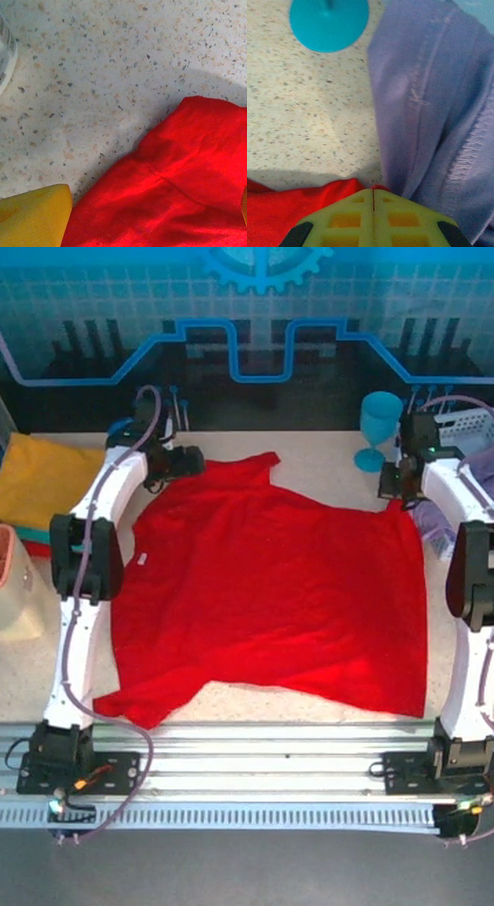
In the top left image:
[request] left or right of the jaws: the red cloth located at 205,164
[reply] right
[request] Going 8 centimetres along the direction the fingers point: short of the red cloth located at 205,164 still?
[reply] no
